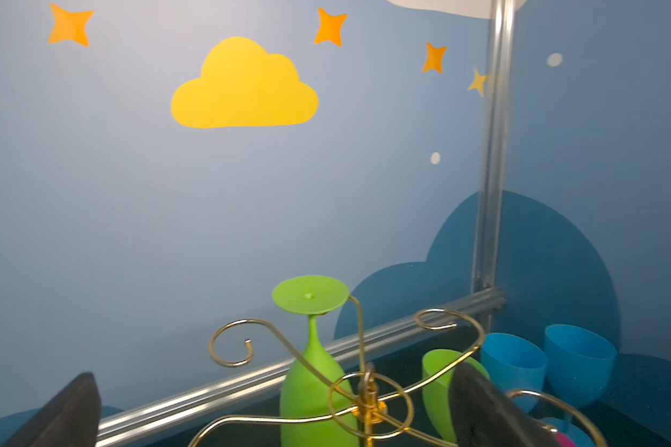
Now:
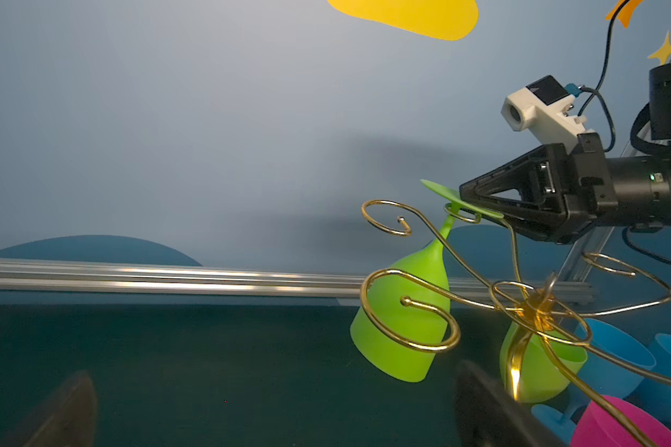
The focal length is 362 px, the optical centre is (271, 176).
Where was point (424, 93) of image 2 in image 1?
[294, 171]
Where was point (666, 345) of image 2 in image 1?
[555, 336]
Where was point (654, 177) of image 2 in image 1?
moved
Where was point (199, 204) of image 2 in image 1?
[97, 348]
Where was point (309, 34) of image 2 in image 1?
[168, 154]
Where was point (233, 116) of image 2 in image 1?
[111, 250]
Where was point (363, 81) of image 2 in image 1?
[233, 179]
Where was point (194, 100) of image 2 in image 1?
[64, 247]
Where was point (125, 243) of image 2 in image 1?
[21, 418]
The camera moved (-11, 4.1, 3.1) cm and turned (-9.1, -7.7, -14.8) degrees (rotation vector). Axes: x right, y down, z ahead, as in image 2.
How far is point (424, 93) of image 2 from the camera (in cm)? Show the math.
Match in image 1: (294, 171)
Lens distortion: small
With the camera's turn undone = (294, 171) rotated by (9.1, 7.7, 14.8) degrees = (352, 126)
Shift in x = 352 - 424 = -72 px
Pixels from centre = 352 - 271 = 81 px
Depth = (focal length × move right - pixels from centre × move ahead) / shift = (362 × (-11) - 81 × 3.1) / (-72) = (-3982 - 251.1) / (-72) = -4233.1 / (-72) = 58.8 cm
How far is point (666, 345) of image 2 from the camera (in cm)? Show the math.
Match in image 1: (555, 336)
Lens distortion: small, but non-square pixels can throw off triangulation
Depth by eye ≈ 53.3 cm
